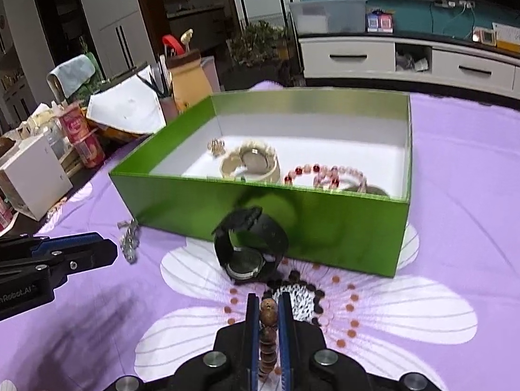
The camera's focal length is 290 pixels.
Q1. If the green box seen at (351,231) must end up exactly halfway across the photo, which way does it travel, right or left?
A. right
B. left
A1. B.

Q2. The green box seen at (351,231) lands on which side, left or right, if the image is flipped side-to-side?
A. left
B. right
A2. A.

